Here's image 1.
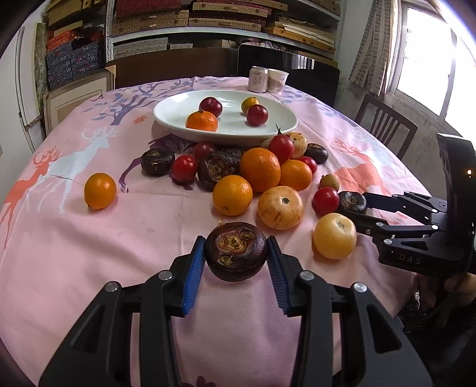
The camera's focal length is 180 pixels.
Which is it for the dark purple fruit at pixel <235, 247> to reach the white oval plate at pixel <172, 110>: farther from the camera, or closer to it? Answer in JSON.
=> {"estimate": "farther"}
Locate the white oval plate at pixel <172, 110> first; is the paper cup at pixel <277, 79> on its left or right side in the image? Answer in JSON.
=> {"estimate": "right"}
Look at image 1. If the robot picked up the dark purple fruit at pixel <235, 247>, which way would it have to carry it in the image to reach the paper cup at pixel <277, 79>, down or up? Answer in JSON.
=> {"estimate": "up"}
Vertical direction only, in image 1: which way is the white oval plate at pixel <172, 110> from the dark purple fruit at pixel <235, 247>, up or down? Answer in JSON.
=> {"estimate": "up"}
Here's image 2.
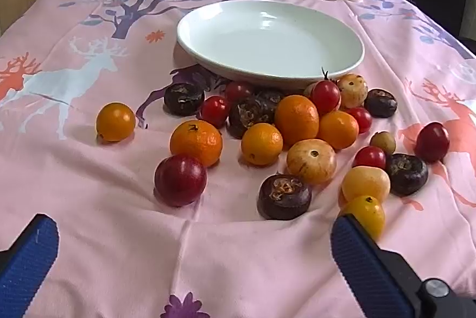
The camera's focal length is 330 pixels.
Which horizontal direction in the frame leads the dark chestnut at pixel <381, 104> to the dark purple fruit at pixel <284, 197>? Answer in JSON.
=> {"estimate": "left"}
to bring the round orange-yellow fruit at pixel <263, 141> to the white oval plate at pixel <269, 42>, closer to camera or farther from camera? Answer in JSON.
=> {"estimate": "farther"}
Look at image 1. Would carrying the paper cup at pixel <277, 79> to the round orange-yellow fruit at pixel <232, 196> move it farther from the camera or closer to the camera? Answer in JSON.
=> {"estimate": "closer"}
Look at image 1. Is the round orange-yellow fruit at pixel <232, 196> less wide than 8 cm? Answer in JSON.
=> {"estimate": true}
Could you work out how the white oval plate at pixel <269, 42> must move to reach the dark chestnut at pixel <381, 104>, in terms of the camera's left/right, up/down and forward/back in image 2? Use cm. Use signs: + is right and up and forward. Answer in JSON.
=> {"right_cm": 10.2, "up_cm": -9.5, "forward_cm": -13.1}
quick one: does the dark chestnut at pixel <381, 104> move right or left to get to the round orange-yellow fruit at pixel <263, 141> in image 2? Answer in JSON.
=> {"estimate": "left"}
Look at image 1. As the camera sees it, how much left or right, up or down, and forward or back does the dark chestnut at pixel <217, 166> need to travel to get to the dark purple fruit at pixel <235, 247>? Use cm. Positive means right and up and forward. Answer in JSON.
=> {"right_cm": 1.9, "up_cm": -6.2, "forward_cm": -8.0}
